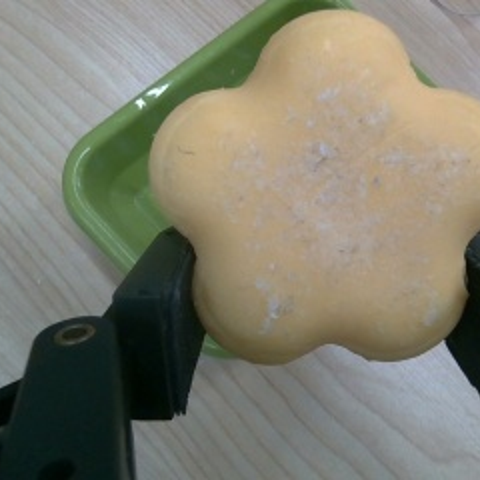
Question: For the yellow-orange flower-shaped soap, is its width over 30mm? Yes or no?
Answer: yes

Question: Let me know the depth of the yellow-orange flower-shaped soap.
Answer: about 70mm

